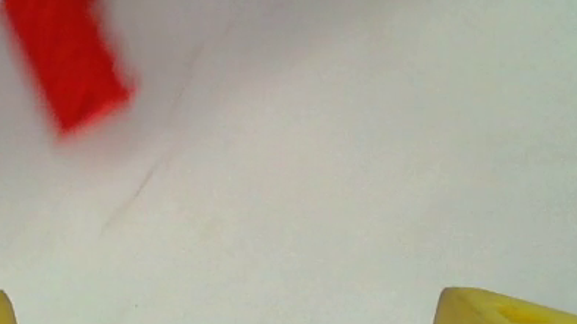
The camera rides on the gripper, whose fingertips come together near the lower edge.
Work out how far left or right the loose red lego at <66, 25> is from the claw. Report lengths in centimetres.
Around 6.2 cm to the left.
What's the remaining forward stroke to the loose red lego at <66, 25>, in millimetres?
152 mm forward.
